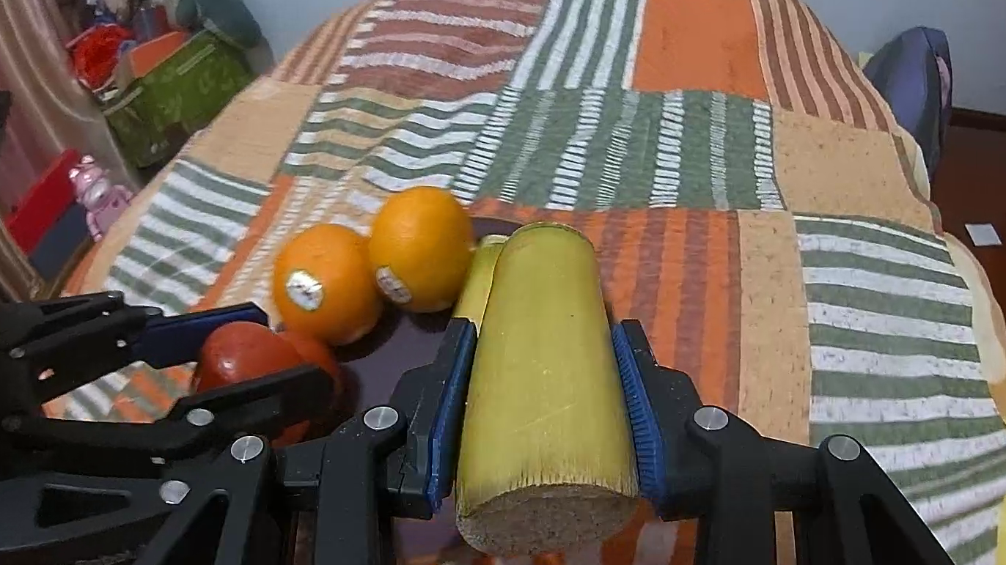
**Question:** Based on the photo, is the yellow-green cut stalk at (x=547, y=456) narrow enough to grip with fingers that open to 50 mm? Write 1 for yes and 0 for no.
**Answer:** 1

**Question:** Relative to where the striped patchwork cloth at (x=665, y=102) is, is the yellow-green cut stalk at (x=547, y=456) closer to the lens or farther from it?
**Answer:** Closer

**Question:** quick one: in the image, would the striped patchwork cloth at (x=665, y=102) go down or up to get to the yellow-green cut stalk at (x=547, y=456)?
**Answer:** Down

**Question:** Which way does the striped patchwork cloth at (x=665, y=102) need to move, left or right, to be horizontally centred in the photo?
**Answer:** Left

